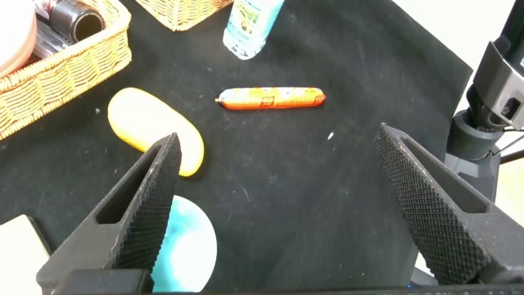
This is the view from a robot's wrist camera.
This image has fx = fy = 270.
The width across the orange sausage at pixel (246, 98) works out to 1in.
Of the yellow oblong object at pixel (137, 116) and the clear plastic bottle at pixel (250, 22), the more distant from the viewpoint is the clear plastic bottle.
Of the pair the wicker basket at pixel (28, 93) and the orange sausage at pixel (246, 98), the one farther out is the orange sausage.
